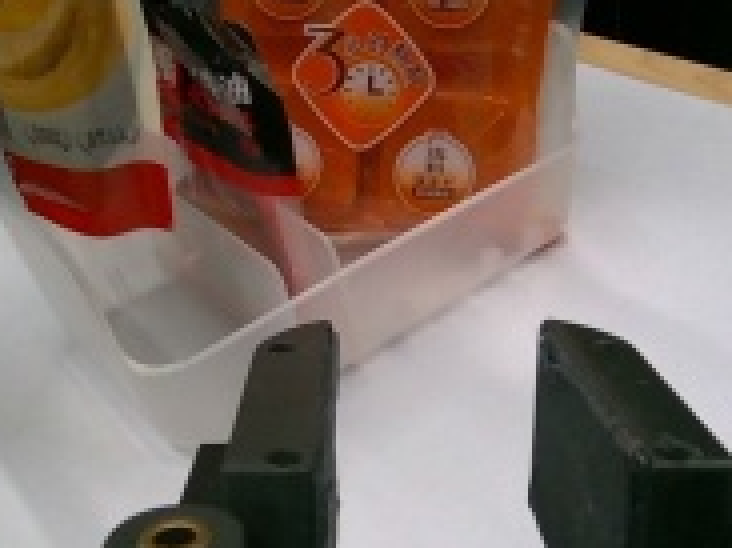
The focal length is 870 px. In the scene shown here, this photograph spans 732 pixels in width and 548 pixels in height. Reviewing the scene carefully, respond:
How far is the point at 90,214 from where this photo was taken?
0.260 metres

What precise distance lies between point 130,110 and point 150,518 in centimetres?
19.4

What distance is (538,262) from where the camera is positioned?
0.397 m

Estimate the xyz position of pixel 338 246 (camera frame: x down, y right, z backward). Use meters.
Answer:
(-0.013, -0.014, -0.423)

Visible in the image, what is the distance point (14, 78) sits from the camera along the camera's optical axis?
0.240 m

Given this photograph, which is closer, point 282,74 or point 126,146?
point 126,146

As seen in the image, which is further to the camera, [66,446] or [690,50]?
[690,50]

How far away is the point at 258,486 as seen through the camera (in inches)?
2.81

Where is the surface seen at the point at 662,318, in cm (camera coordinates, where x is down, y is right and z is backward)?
(1.8, 12.0, -35.4)

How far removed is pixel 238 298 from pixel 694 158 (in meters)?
0.250

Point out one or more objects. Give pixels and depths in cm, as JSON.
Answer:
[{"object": "orange bag", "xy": [398, 34], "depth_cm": 37.5}, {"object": "pouch", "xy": [42, 14], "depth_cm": 22.7}]

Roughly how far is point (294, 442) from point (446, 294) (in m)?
0.295

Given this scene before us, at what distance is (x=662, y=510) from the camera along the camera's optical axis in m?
0.072

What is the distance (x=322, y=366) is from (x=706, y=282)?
313 millimetres

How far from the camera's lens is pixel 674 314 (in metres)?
0.354

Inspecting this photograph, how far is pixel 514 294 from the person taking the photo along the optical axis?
38.1cm

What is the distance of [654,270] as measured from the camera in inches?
15.00

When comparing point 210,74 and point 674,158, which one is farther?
point 674,158
